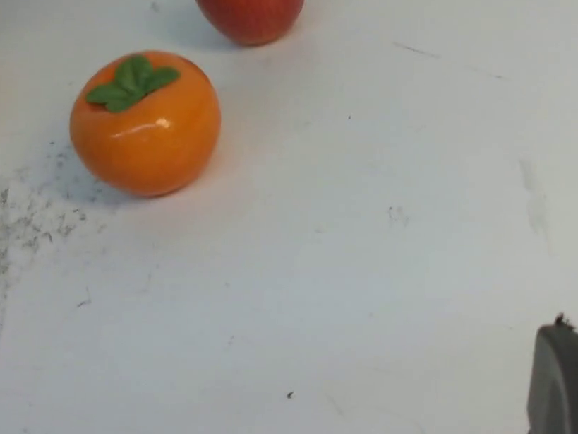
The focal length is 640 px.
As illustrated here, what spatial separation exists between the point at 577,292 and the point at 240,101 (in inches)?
9.80

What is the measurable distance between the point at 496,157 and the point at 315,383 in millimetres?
155

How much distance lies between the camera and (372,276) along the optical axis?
0.295 meters

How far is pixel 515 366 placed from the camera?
0.245m

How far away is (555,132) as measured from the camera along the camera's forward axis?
33.1 cm

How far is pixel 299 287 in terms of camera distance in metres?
0.301

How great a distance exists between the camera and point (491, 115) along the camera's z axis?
35.4 centimetres

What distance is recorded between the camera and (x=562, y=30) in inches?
15.55

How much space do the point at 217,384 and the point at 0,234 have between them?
18.8cm

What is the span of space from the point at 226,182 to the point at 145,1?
0.917 feet

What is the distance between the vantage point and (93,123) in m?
0.344

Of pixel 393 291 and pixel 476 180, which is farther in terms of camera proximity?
pixel 476 180

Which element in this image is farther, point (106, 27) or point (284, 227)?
point (106, 27)

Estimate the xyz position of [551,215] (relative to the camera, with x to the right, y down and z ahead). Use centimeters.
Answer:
(12.2, 0.0, 29.3)

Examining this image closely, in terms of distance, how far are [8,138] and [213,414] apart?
289mm

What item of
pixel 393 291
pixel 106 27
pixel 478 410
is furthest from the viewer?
pixel 106 27

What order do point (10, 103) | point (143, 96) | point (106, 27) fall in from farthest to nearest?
point (106, 27)
point (10, 103)
point (143, 96)

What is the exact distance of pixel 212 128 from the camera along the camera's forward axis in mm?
357

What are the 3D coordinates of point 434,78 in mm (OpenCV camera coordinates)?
(90, -85, 392)

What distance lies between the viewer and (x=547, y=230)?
288 millimetres

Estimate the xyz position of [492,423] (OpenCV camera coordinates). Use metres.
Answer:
(0.075, 0.076, 0.232)

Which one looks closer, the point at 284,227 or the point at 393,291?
the point at 393,291

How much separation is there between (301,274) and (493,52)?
20.0cm
